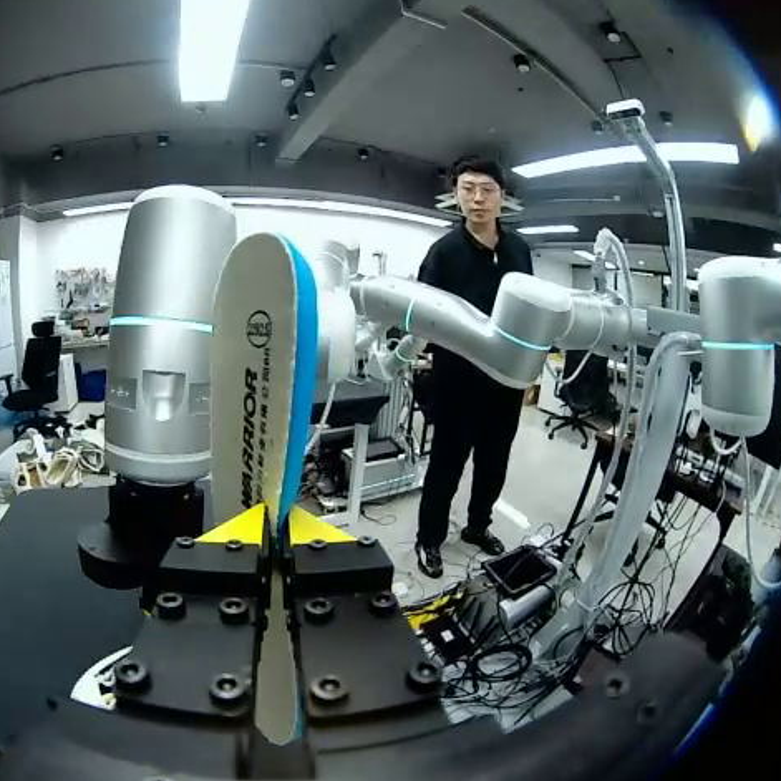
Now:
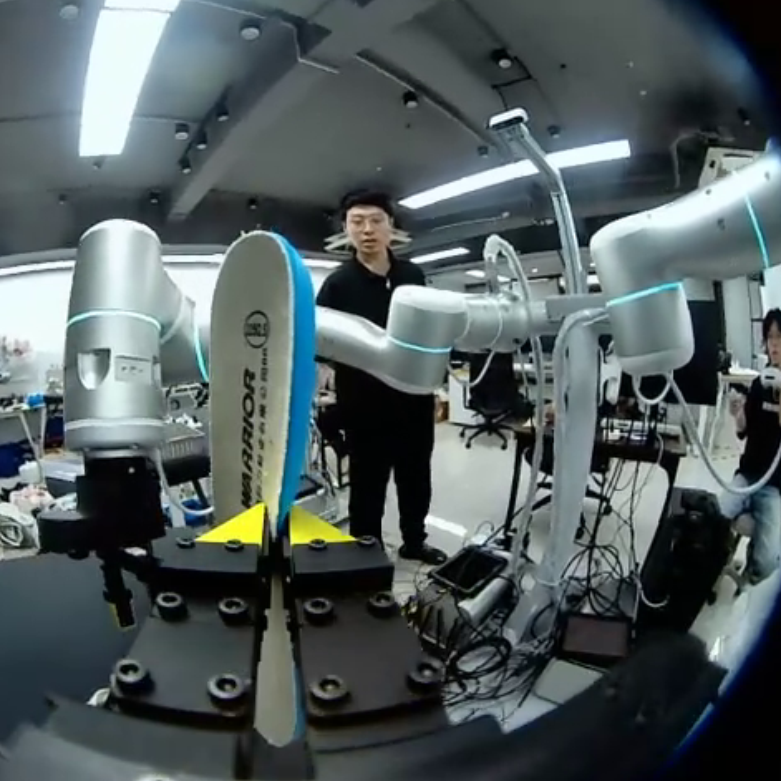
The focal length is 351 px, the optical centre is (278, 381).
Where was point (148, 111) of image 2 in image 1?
[251, 58]
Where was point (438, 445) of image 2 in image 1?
[522, 429]
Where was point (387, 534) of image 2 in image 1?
[454, 513]
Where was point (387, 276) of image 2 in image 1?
[494, 249]
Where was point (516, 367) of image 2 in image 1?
[610, 364]
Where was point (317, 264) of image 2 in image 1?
[427, 221]
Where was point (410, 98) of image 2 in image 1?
[521, 62]
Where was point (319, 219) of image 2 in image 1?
[431, 176]
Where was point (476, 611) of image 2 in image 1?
[513, 614]
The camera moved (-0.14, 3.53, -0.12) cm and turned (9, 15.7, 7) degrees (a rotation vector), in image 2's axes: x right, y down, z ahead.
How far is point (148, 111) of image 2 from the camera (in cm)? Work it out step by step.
In image 1: (251, 58)
Lens distortion: too large to triangulate
Depth by eye ≈ 224.9 cm
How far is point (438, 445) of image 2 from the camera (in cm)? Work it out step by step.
In image 1: (522, 429)
Lens distortion: too large to triangulate
Depth by eye ≈ 327.9 cm
